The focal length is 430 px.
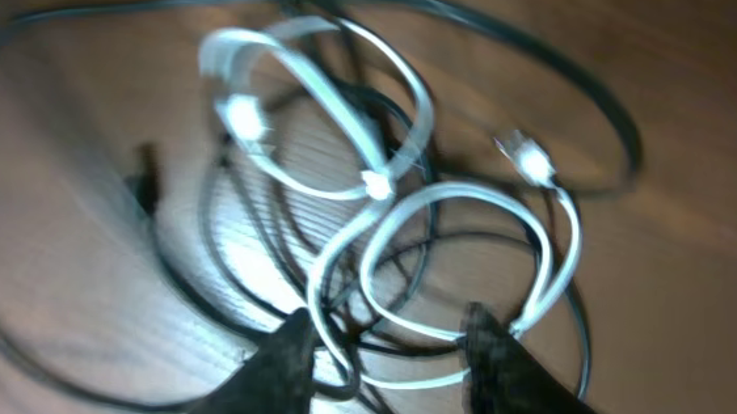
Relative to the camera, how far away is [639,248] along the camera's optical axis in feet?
0.68

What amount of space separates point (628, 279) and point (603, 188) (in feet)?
0.16

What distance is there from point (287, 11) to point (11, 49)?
0.15 meters

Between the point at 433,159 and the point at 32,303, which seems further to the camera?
the point at 32,303

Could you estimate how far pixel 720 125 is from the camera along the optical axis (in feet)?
0.63

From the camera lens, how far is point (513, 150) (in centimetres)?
20.3

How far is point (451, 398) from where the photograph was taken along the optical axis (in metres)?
0.23

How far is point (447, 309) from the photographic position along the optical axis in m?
0.22

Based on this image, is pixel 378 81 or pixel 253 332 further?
pixel 253 332

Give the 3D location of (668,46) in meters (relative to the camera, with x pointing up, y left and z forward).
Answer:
(0.073, -0.137, 0.187)

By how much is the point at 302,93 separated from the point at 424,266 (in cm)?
10.7

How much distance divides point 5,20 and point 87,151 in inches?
2.93

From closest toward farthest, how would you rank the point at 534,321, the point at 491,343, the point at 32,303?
1. the point at 491,343
2. the point at 534,321
3. the point at 32,303

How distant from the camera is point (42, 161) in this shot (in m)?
0.23

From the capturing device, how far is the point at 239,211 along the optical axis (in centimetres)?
22.5

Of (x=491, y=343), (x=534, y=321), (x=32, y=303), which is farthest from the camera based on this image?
(x=32, y=303)

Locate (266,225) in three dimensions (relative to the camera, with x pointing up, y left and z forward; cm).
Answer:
(-1.0, 5.3, 22.5)

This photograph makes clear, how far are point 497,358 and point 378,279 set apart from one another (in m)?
0.15

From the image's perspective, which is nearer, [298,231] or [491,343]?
[491,343]

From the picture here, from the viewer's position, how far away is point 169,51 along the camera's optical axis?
21.1 centimetres

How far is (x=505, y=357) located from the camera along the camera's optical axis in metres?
0.07

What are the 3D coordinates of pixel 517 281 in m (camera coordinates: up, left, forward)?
(-0.038, -0.076, 0.217)

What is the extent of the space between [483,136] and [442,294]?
0.08 metres
